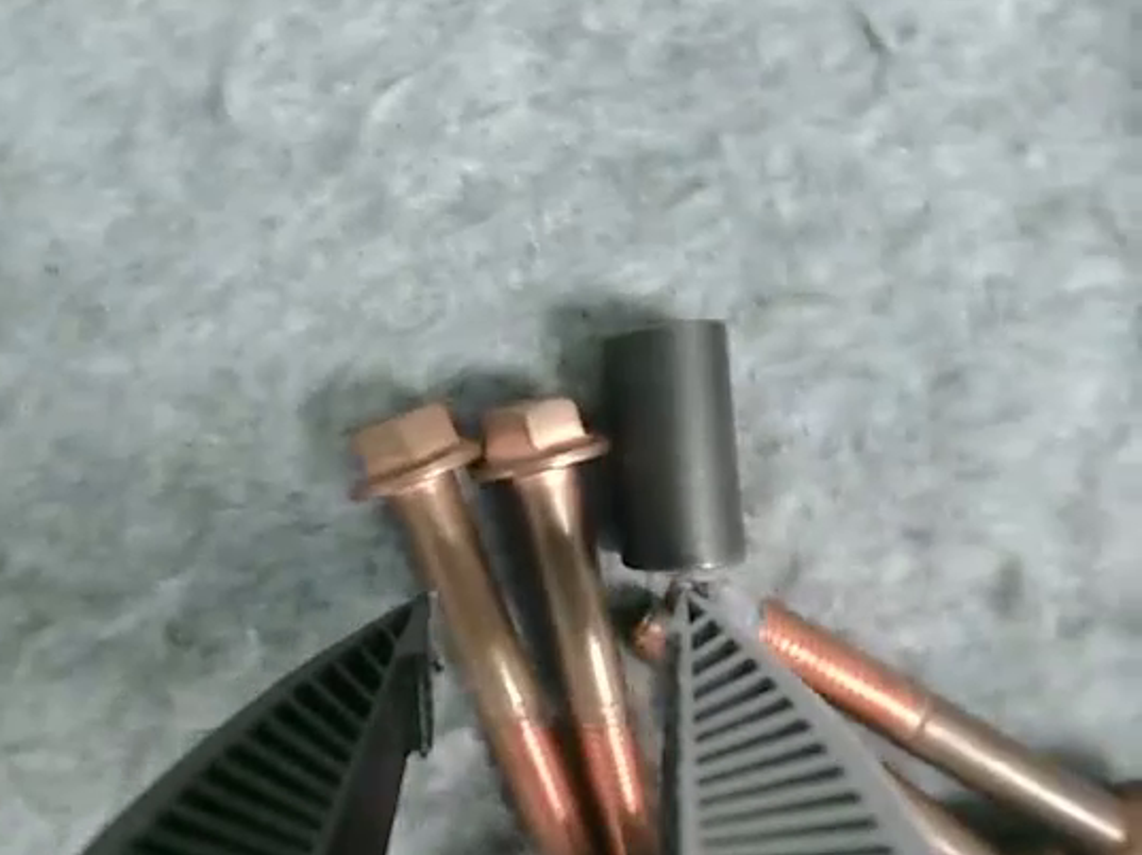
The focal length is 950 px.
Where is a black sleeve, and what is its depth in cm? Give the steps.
Pixel: (668, 447)
Edges: (661, 322), (683, 570)
Apparent size = sqrt((683 - 661)^2 + (570 - 322)^2) = 249 px
True size ≈ 3.3 cm
Distance from the camera = focal length * true size / apparent size = 950 * 3.3 / 249 = 12.6 cm
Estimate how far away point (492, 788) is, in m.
0.144
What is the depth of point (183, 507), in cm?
14.3
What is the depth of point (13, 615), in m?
0.143
